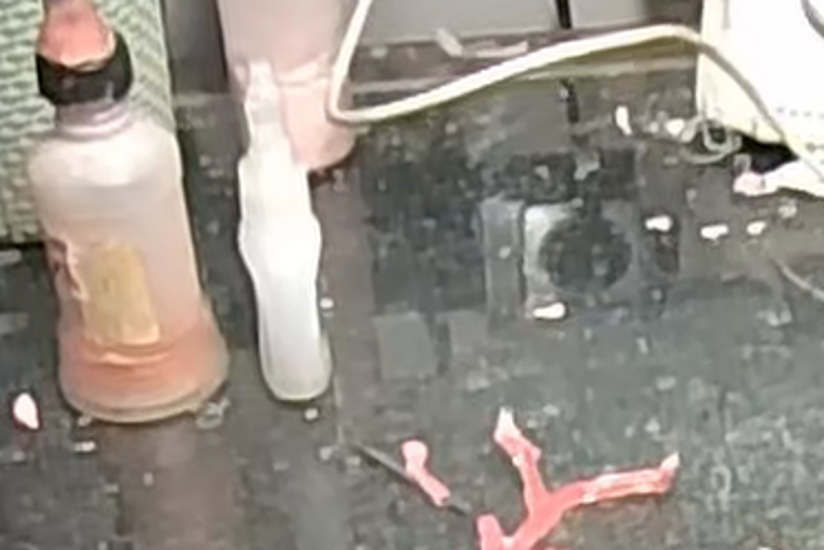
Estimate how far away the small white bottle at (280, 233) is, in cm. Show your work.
Edges: (265, 62), (293, 404)
Physical span ≈ 8.7 cm
Apparent span = √((293 - 265)² + (404 - 62)²) = 343 px
Focal length ≈ 1690 px
Depth = focal length · physical span / apparent span = 1690 · 8.7 / 343 = 42.9 cm
